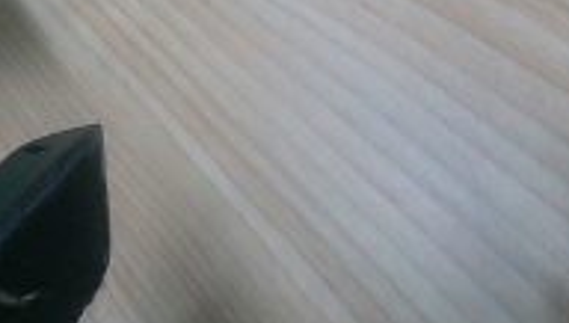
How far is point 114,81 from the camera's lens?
150mm

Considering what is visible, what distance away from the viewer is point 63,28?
16.1 cm

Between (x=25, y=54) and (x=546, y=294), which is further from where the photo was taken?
(x=25, y=54)

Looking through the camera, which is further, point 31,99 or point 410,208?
point 31,99

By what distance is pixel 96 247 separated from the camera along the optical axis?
83mm

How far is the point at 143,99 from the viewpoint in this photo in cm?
14.6

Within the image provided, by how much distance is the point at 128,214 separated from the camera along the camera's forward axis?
5.15 inches

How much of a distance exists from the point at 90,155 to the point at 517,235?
0.079 m

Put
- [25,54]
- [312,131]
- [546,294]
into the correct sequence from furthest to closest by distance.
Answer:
[25,54], [312,131], [546,294]

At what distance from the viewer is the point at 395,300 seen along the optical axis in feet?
0.377

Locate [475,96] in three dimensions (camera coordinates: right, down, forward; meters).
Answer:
(0.040, -0.014, 0.135)

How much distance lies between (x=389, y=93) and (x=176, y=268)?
0.058 metres

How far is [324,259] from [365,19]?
6.1cm

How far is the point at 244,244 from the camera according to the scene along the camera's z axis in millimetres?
124

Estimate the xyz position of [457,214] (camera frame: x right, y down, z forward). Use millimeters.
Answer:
(33, 10, 122)

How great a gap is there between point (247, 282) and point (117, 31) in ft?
0.247

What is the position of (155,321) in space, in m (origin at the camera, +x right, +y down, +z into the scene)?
(-0.023, 0.029, 0.119)

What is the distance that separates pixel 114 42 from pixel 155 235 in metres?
0.055

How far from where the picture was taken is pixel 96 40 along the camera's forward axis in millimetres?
158

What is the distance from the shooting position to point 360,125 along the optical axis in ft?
0.444

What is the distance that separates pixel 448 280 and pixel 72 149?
71 mm

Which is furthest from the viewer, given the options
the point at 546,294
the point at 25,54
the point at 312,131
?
the point at 25,54

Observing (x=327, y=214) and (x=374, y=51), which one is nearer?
(x=327, y=214)
